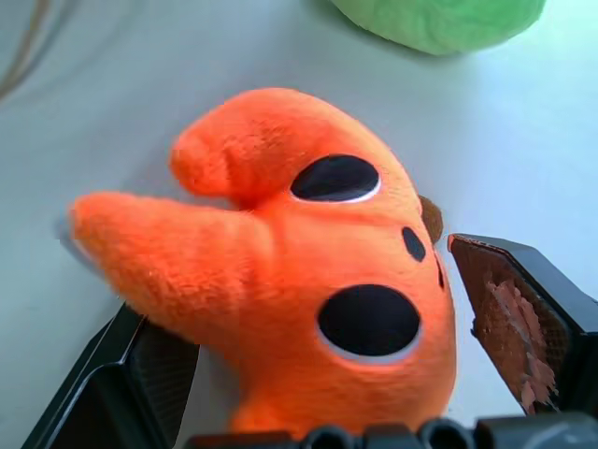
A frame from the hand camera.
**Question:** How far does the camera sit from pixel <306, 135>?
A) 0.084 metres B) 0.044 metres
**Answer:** A

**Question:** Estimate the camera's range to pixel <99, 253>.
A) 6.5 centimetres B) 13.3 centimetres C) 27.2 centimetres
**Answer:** A

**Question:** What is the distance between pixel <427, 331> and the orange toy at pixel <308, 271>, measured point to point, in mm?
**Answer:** 24 millimetres.

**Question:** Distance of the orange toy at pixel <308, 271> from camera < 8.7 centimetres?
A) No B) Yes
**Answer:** B

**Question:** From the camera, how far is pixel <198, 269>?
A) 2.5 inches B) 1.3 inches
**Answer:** A

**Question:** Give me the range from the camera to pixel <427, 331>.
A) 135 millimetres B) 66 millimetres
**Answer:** B

